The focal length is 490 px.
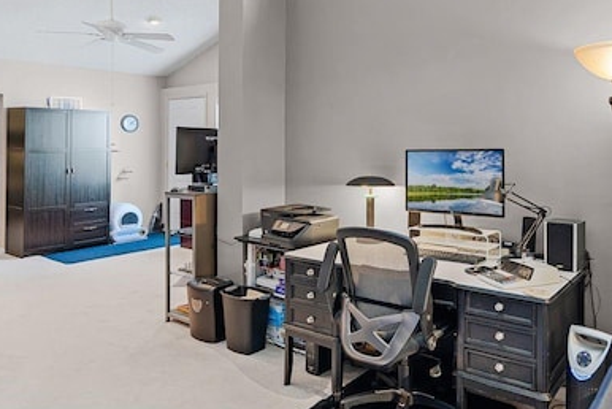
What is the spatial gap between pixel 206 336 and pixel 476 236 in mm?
2021

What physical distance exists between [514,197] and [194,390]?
2082 mm

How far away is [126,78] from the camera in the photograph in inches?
309

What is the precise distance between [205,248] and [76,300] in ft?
5.12

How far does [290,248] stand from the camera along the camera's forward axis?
3.15 meters

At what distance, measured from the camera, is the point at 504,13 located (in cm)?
260

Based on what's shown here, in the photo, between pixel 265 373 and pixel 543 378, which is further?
pixel 265 373

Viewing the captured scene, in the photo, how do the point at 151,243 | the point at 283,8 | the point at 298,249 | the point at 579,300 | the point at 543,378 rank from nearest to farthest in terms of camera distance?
the point at 543,378 < the point at 579,300 < the point at 298,249 < the point at 283,8 < the point at 151,243

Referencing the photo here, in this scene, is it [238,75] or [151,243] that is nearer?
[238,75]

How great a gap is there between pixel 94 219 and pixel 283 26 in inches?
181

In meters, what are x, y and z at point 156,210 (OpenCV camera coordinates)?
(-2.28, 0.05, 8.26)

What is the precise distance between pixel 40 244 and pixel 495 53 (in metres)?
6.02

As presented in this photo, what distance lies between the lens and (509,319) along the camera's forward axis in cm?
208

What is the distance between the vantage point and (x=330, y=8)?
347cm

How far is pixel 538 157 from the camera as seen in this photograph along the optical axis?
256 cm

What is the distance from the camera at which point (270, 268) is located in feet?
11.8

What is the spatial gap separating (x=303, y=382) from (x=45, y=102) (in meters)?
5.78

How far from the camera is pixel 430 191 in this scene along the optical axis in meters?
2.85

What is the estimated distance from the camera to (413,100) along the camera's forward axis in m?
3.08

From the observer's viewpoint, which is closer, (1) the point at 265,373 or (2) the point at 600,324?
(2) the point at 600,324

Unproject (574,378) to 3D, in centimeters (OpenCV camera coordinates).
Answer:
(115, 74, 204)

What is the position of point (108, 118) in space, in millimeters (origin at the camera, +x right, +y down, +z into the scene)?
(-2649, -1217, 7191)

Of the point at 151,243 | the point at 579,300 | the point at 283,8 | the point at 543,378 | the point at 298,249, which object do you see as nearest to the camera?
the point at 543,378
